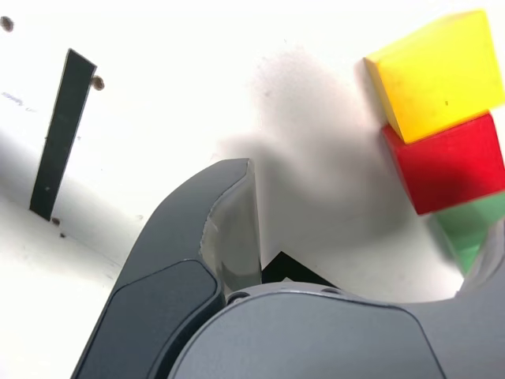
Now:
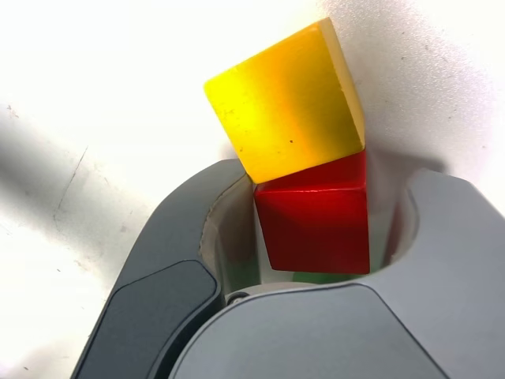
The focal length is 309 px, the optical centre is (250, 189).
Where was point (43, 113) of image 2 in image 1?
[172, 134]
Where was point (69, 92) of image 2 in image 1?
[200, 110]
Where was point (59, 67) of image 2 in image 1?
[194, 89]
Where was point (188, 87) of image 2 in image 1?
[318, 83]
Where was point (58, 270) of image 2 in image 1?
hidden
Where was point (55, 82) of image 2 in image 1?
[188, 103]
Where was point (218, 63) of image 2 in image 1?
[347, 58]
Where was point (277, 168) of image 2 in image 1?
[441, 119]
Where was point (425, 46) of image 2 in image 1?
out of view
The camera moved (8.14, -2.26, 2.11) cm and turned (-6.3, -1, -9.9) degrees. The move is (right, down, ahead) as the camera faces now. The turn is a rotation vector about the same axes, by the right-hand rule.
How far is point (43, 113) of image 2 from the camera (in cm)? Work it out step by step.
In image 1: (172, 134)
Lens distortion: small
Without the rotation = (172, 134) rotated by (6.3, 1, 9.9) degrees = (189, 86)
Parallax in x = 189 − 43 = 146 px
Pixels from centre = 189 − 250 = -61 px
Depth = (focal length × move right − pixels from centre × move ahead) / parallax = (309 × 8.14 − (-61) × 2.11) / 146 = (2515.26 − (-128.71)) / 146 = 2643.97 / 146 = 18.1 cm
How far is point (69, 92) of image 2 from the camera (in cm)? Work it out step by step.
In image 1: (200, 110)
Lens distortion: small
Without the rotation = (200, 110) rotated by (6.3, 1, 9.9) degrees = (222, 66)
Parallax in x = 222 − 69 = 153 px
Pixels from centre = 222 − 250 = -28 px
Depth = (focal length × move right − pixels from centre × move ahead) / parallax = (309 × 8.14 − (-28) × 2.11) / 153 = (2515.26 − (-59.08)) / 153 = 2574.34 / 153 = 16.8 cm
